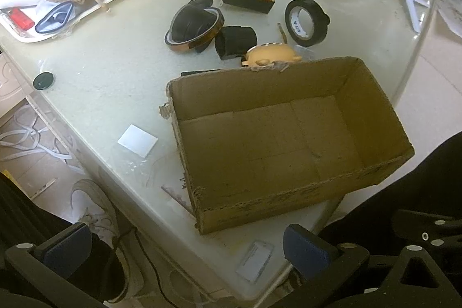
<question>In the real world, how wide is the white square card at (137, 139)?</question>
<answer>0.039 metres</answer>
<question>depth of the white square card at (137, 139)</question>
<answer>0.341 metres</answer>
